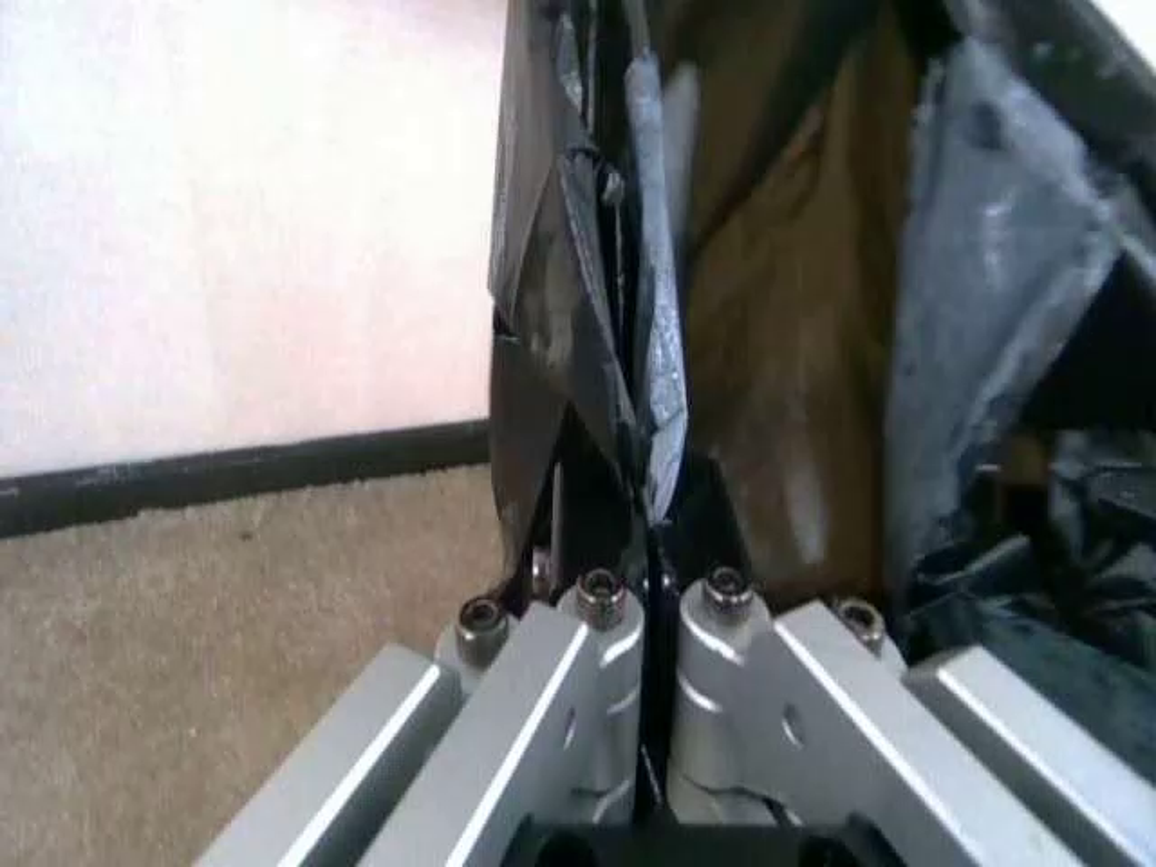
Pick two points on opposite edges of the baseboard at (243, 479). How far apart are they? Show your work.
Physical span: about 3.8 cm
Endpoints: (239, 451), (246, 495)
Span in the image = sqrt((246 - 239)^2 + (495 - 451)^2) = 45 px
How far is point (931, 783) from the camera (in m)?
0.060
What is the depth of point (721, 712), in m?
0.090
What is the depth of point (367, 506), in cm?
56.1
